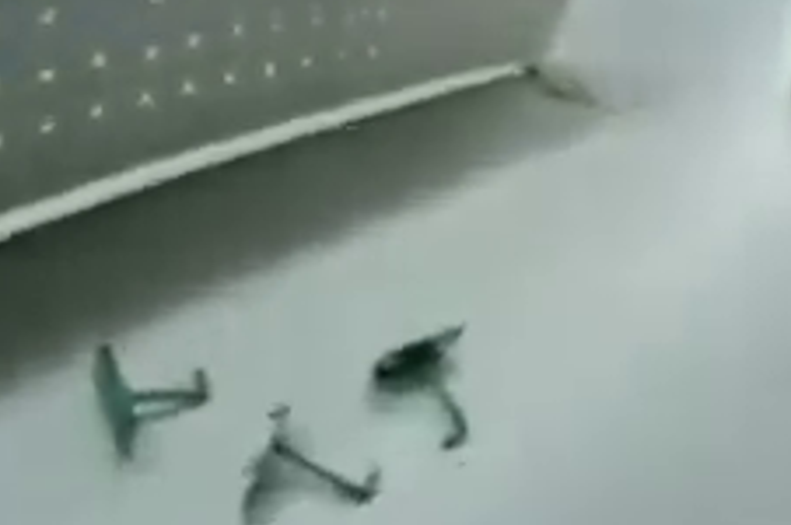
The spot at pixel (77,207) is 0 mm above the work surface.
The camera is 223 mm above the work surface.
